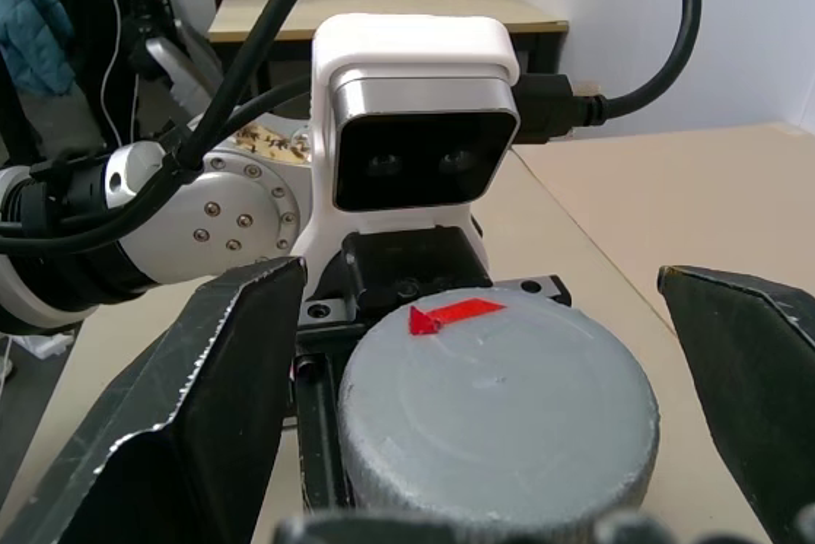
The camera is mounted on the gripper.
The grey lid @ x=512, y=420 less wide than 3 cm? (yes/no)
no

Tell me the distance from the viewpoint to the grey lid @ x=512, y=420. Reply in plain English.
Seen from the camera, the grey lid @ x=512, y=420 lies at a depth of 81 mm.

